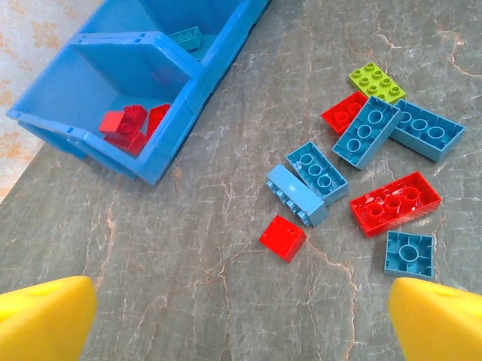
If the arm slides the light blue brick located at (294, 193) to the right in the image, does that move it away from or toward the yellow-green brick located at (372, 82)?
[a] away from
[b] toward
b
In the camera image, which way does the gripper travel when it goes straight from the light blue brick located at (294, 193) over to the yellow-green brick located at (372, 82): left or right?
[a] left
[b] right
b
